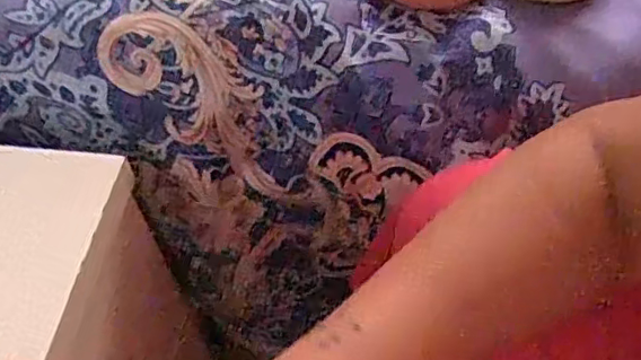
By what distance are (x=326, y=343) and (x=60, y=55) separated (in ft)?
0.934

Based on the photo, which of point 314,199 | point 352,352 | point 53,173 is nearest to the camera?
point 352,352

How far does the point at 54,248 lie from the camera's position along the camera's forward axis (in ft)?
1.451

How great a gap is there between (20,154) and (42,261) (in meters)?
0.070

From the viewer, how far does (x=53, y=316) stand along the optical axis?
1.464ft

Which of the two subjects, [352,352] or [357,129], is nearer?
[352,352]

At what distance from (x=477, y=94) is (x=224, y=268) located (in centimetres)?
23.2

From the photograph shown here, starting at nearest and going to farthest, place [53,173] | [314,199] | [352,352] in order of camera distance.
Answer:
[352,352], [53,173], [314,199]

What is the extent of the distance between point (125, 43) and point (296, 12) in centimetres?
11.4

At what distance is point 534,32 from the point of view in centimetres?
43.8

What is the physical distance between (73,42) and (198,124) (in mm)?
97

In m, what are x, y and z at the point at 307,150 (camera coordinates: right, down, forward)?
(-0.009, -0.021, 0.461)

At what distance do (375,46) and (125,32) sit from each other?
16.6cm

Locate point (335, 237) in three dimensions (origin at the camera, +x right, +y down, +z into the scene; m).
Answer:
(0.012, 0.042, 0.500)

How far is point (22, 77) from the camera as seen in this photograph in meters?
0.451

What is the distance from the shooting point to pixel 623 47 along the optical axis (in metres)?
0.436

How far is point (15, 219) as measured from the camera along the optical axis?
43.8 centimetres

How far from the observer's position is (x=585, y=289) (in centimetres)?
33.1

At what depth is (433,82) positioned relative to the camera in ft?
1.430

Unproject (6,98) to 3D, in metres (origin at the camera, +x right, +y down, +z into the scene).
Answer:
(-0.214, -0.056, 0.462)

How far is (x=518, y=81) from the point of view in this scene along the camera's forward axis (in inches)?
17.00

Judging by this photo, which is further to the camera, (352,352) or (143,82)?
(143,82)
